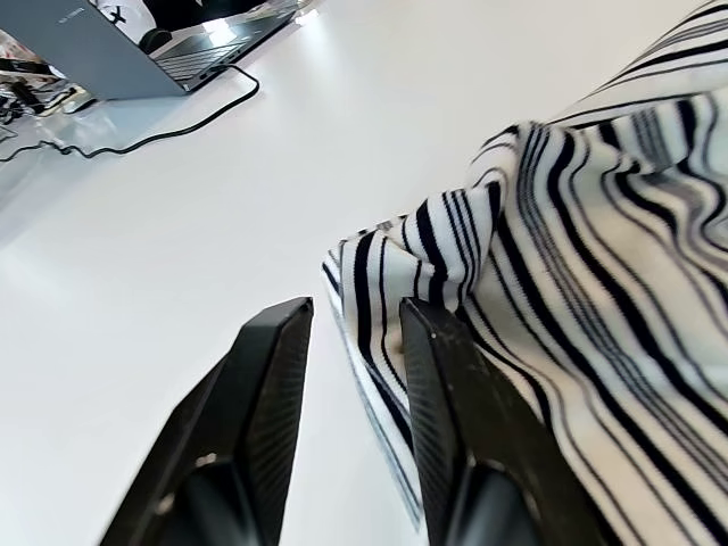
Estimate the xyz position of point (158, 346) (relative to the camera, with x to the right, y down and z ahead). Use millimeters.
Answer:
(-117, 31, 195)

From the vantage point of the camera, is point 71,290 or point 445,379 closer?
point 445,379

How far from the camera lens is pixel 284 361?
0.07 meters

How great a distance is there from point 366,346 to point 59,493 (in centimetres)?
16.5

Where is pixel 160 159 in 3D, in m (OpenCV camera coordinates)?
(-0.220, -0.141, 0.369)

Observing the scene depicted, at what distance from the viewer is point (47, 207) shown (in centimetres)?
39.0

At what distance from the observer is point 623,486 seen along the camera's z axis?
3.85 inches

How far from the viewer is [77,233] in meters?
0.32

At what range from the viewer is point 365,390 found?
0.12 meters

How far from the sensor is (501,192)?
0.353ft

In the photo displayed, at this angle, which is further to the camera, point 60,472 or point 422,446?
point 60,472

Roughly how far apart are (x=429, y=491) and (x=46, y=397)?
23.8 cm

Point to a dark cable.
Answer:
(171,134)

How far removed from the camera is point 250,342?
0.07 metres

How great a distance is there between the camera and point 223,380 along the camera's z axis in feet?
0.21

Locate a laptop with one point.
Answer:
(100, 48)

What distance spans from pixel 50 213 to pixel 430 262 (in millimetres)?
464

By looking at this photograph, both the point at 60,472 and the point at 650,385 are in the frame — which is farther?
the point at 60,472

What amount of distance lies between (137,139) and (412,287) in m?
0.47
